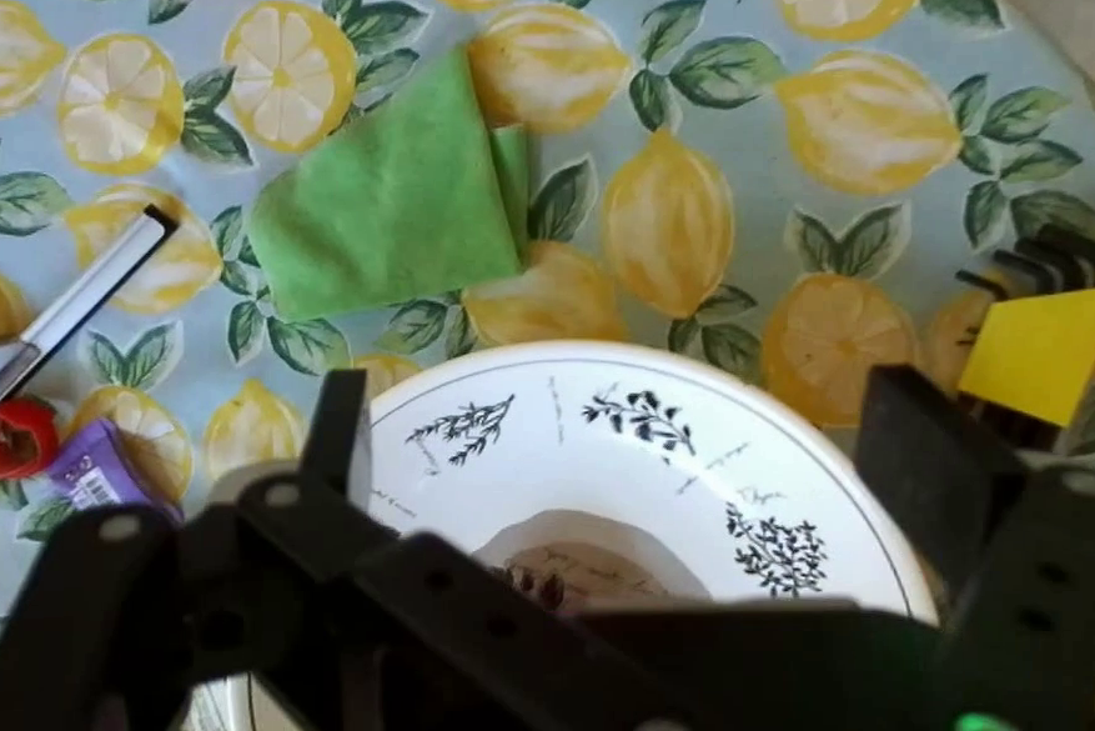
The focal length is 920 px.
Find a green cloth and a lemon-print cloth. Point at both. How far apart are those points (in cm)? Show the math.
Green cloth: at (385, 226), depth: about 47.8 cm
Lemon-print cloth: at (96, 14), depth: about 50.6 cm
Offset in the image plane: about 20.0 cm
Depth offset = 50.6 - 47.8 = 2.8 cm
Straight-line distance = sqrt(offset in the image plane^2 + depth offset^2) = sqrt(20.0^2 + 2.8^2) = 20.2 cm
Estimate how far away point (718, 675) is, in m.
0.087
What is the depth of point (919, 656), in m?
0.089
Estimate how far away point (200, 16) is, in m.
0.499
